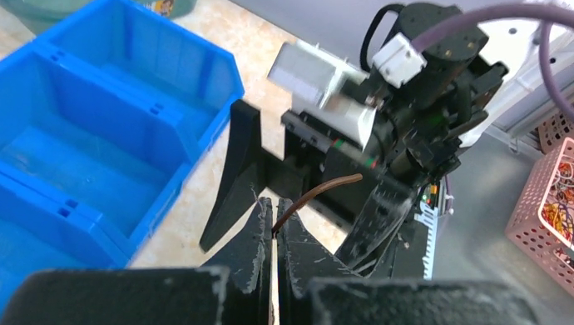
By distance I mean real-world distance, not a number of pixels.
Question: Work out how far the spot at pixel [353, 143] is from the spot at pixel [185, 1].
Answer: 57.0 centimeters.

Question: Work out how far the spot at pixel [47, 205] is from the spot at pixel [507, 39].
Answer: 44.4 centimeters.

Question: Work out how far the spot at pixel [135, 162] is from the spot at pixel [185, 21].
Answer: 33.8 centimeters.

